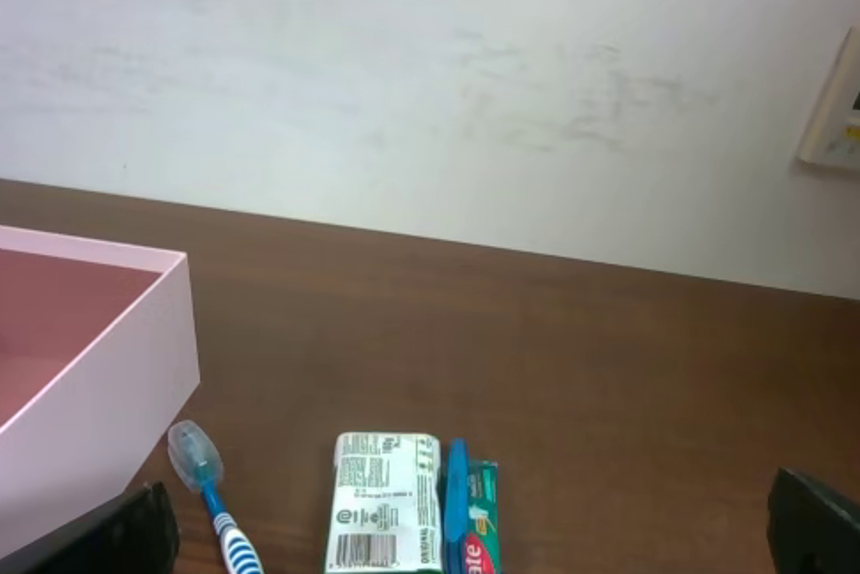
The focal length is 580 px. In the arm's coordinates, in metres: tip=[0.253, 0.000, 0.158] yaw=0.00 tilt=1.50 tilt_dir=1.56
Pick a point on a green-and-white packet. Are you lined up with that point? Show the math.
Green-and-white packet: pixel (381, 518)
Going straight down, the gripper lands: below the image
Gap right in the image ≈ -0.012 m
Gap up in the image ≈ 0.114 m
Image right, in the arm's axes = (cos(yaw), sin(yaw)) = (cos(0.00), sin(0.00)) = (1.000, 0.000)
Image up, in the arm's axes = (-sin(yaw), cos(yaw)) = (0.000, 1.000)
Move = gap right × image right + gap up × image up = -0.012 × (1.000, 0.000) + 0.114 × (0.000, 1.000) = (-0.012, 0.114) m
Target = tip + move = (0.253, 0.000) + (-0.012, 0.114) = (0.241, 0.114) m
Distance to move = √((-0.012)² + 0.114²) = 0.115 m
Lined up (within 0.02 m)? 0.115 ≥ 0.02, so no
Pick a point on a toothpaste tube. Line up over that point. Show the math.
Toothpaste tube: pixel (482, 560)
Going straight down, the gripper lands: below the image
Gap right in the image ≈ 0.034 m
Gap up in the image ≈ 0.100 m
Image right, in the arm's axes = (cos(yaw), sin(yaw)) = (cos(0.00), sin(0.00)) = (1.000, 0.000)
Image up, in the arm's axes = (-sin(yaw), cos(yaw)) = (0.000, 1.000)
Move = gap right × image right + gap up × image up = 0.034 × (1.000, 0.000) + 0.100 × (0.000, 1.000) = (0.034, 0.100) m
Target = tip + move = (0.253, 0.000) + (0.034, 0.100) = (0.287, 0.100) m
Distance to move = √(0.034² + 0.100²) = 0.106 m
Lined up already (within 0.02 m)? 0.106 ≥ 0.02, so no
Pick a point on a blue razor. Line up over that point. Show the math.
Blue razor: pixel (455, 518)
Going straight down, the gripper lands: below the image
Gap right in the image ≈ 0.022 m
Gap up in the image ≈ 0.120 m
Image right, in the arm's axes = (cos(yaw), sin(yaw)) = (cos(0.00), sin(0.00)) = (1.000, 0.000)
Image up, in the arm's axes = (-sin(yaw), cos(yaw)) = (0.000, 1.000)
Move = gap right × image right + gap up × image up = 0.022 × (1.000, 0.000) + 0.120 × (0.000, 1.000) = (0.022, 0.120) m
Target = tip + move = (0.253, 0.000) + (0.022, 0.120) = (0.275, 0.120) m
Distance to move = √(0.022² + 0.120²) = 0.122 m
Lined up already (within 0.02 m)? 0.122 ≥ 0.02, so no
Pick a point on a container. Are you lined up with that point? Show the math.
Container: pixel (156, 364)
Going straight down, the gripper lands: below the image
Gap right in the image ≈ -0.141 m
Gap up in the image ≈ 0.183 m
Image right, in the arm's axes = (cos(yaw), sin(yaw)) = (cos(0.00), sin(0.00)) = (1.000, 0.000)
Image up, in the arm's axes = (-sin(yaw), cos(yaw)) = (0.000, 1.000)
Move = gap right × image right + gap up × image up = -0.141 × (1.000, 0.000) + 0.183 × (0.000, 1.000) = (-0.141, 0.183) m
Target = tip + move = (0.253, 0.000) + (-0.141, 0.183) = (0.112, 0.183) m
Distance to move = √((-0.141)² + 0.183²) = 0.231 m
Lined up (within 0.02 m)? 0.231 ≥ 0.02, so no
